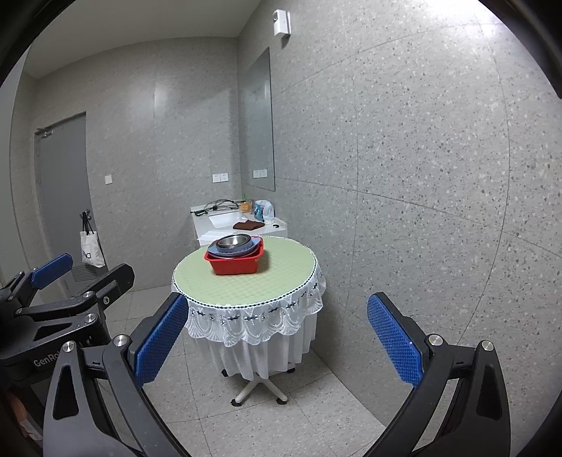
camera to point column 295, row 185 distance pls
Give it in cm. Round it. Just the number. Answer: 127
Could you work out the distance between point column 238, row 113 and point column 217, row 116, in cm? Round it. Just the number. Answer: 23
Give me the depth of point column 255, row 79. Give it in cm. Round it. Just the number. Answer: 151
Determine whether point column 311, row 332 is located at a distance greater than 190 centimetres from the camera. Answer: No.
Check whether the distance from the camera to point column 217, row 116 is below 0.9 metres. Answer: No.
